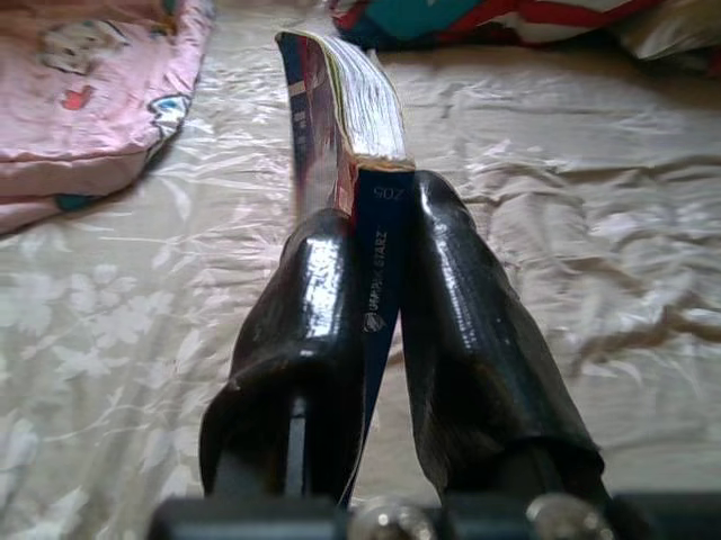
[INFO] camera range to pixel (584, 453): 7 cm.
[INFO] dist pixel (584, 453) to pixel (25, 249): 66 cm.
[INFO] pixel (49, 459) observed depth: 39 cm.
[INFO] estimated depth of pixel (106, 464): 39 cm.
